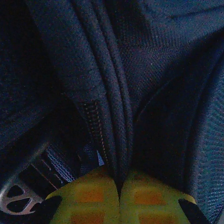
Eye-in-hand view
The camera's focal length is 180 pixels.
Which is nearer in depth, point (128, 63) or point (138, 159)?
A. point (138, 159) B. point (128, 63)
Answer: B.
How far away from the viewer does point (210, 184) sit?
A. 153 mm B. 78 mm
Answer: B.
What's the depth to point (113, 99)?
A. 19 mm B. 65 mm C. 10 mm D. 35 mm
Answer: B.
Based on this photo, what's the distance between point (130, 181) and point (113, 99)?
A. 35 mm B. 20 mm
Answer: A.
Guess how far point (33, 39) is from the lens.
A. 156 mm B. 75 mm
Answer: B.
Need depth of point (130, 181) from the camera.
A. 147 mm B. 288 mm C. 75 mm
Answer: C.
